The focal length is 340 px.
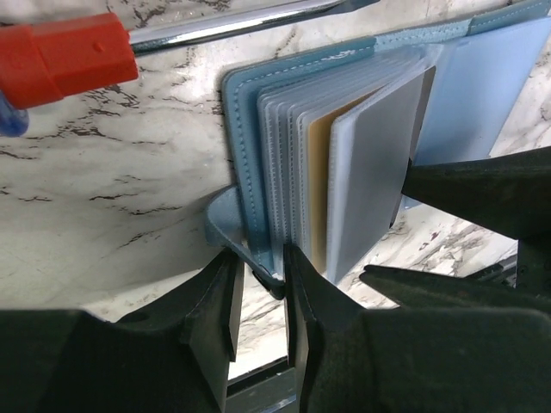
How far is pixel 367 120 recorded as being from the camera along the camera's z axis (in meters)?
0.11

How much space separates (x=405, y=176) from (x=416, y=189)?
0.034 feet

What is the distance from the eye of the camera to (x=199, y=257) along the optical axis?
143 mm

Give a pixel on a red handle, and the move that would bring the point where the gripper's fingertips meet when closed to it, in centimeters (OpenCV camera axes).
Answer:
(65, 56), offset (-3.4, -4.9, -8.5)

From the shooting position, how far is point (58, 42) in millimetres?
63

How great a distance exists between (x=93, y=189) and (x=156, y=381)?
68 mm

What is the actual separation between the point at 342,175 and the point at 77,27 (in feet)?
0.26

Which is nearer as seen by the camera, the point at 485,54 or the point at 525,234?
the point at 485,54

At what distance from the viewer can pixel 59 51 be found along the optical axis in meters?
0.06

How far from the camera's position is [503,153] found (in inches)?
9.19

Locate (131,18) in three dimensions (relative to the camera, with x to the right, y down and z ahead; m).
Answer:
(-0.035, -0.046, 0.080)

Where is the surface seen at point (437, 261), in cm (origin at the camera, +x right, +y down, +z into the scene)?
(14.4, 4.6, 30.3)

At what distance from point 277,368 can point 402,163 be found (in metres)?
0.20

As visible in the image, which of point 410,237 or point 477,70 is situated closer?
point 477,70

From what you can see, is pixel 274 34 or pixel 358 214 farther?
pixel 358 214

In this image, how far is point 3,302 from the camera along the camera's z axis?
0.357ft

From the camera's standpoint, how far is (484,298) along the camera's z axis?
0.388 ft

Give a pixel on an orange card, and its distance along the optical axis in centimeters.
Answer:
(318, 181), 11.5 centimeters

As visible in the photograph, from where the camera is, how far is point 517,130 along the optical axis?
0.735 ft
